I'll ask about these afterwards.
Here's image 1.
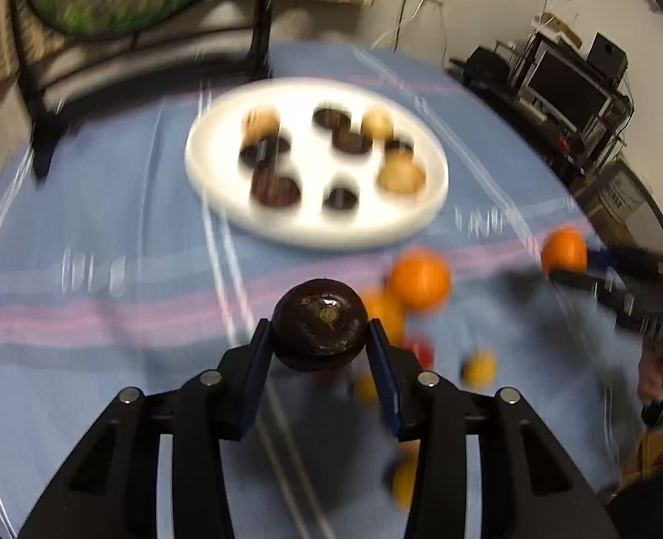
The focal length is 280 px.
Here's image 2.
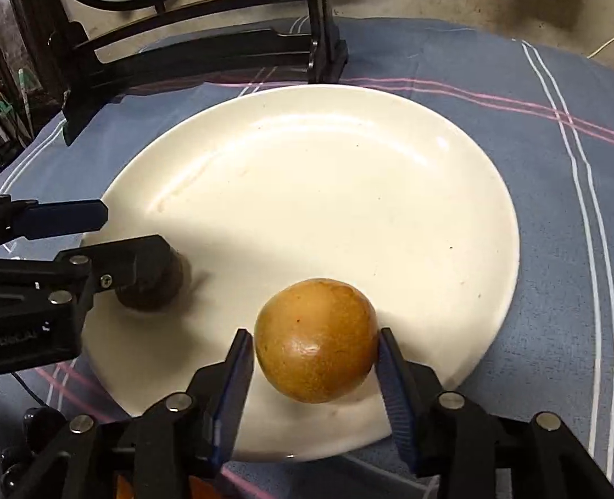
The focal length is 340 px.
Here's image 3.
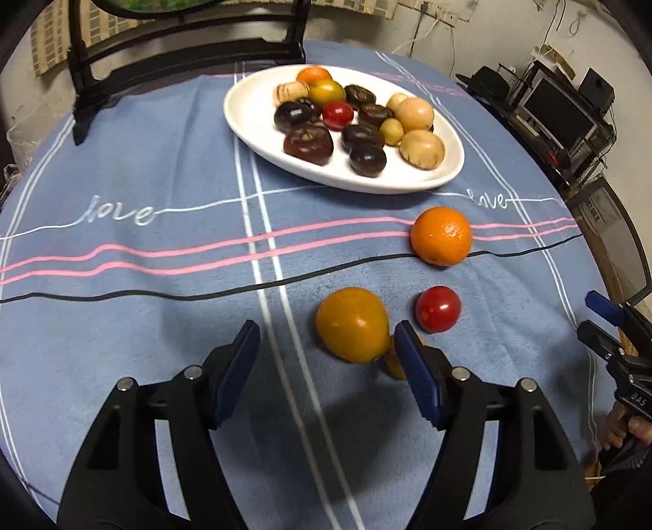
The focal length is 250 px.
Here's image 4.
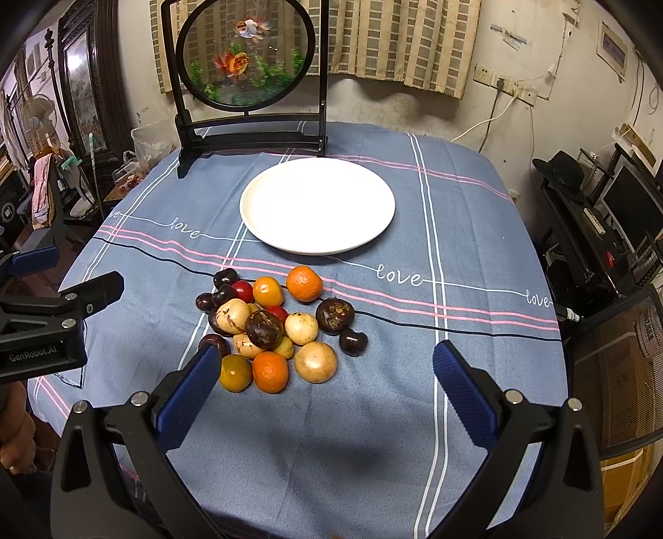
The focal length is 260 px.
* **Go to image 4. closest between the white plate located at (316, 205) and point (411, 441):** point (411, 441)
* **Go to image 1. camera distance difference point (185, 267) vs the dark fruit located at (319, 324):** 8 centimetres
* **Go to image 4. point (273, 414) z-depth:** 24 centimetres
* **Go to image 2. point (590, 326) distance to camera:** 13 centimetres
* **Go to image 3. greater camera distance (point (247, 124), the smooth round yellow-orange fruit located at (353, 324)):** point (247, 124)
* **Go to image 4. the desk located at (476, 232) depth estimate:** 39 centimetres
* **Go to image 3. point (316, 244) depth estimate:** 17 centimetres
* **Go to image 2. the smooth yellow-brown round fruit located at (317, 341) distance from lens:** 11 centimetres
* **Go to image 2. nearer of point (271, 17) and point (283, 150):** point (283, 150)
